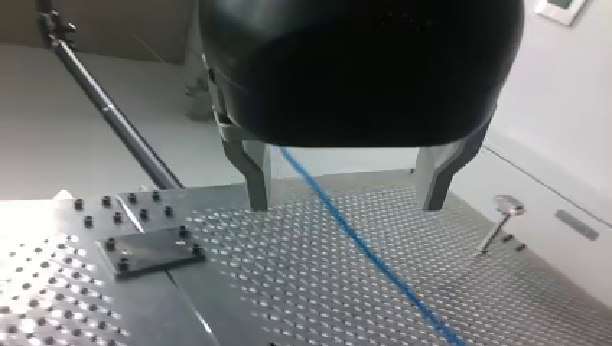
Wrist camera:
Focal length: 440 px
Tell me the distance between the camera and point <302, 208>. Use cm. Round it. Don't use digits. Sixty-six centimetres.
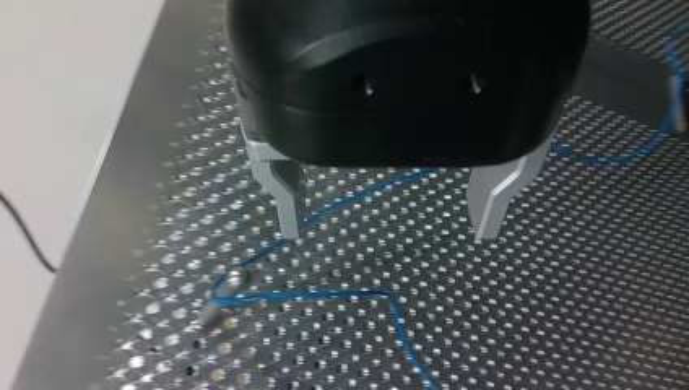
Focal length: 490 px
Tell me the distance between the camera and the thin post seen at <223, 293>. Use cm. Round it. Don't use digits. Thirty-nine centimetres.
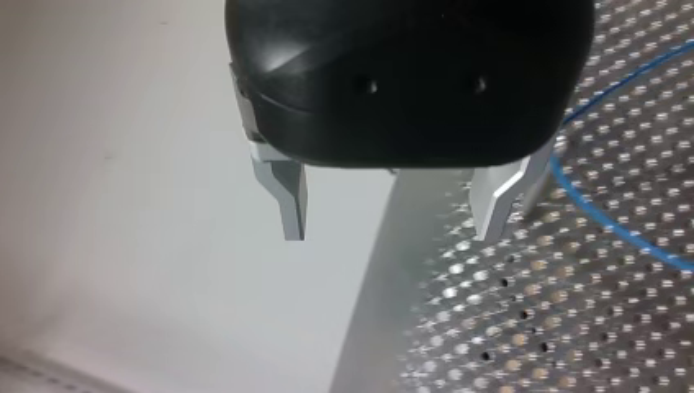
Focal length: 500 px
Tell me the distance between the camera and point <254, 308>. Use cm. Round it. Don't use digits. One hundred eighteen centimetres.
